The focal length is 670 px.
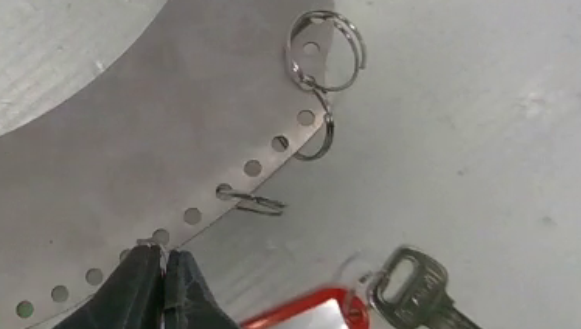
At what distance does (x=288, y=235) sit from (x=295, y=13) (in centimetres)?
6.6

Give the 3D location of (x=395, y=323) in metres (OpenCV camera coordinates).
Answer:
(0.032, 0.050, 0.215)

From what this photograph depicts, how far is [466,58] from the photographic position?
8.78 inches

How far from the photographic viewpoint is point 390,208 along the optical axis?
0.709 ft

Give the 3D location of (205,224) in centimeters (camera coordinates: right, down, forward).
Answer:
(-2.2, 1.5, 17.1)

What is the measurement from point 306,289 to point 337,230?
2.1 centimetres

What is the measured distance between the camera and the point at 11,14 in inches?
7.50

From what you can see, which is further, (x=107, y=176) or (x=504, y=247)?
(x=504, y=247)

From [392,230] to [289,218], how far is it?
3.3 centimetres

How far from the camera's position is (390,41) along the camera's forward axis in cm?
21.7

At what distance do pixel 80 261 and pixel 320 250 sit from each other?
0.076 m

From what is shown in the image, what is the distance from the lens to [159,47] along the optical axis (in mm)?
187

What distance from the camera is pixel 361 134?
0.214m

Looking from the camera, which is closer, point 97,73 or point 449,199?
point 97,73

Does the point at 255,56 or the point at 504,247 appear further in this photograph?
the point at 504,247

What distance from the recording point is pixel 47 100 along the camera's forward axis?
0.192 meters

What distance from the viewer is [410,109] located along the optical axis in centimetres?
21.8

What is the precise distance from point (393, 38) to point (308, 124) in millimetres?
55

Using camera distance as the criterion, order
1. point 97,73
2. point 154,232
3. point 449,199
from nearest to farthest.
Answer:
point 154,232 → point 97,73 → point 449,199

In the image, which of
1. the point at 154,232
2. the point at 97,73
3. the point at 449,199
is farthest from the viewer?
the point at 449,199

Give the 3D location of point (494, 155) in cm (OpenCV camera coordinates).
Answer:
(6.3, -0.3, 22.4)

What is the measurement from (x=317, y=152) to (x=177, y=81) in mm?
50

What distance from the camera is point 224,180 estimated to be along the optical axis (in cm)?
17.4
